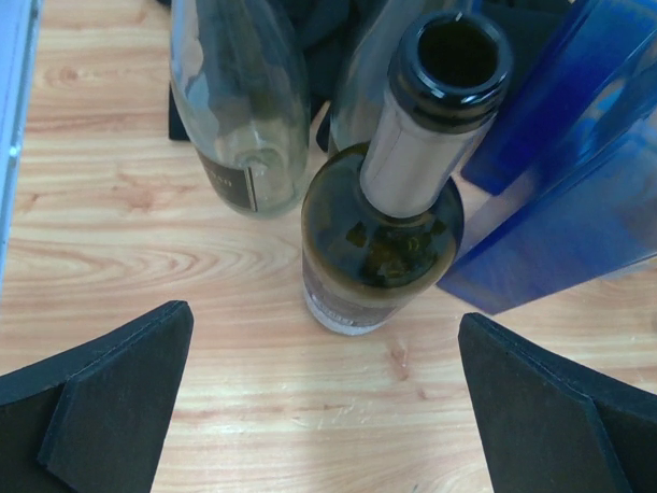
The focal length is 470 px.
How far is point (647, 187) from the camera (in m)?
0.168
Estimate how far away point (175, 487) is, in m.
0.344
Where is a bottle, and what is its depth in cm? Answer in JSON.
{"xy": [237, 62], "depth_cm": 22.8}
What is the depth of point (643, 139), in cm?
15.1
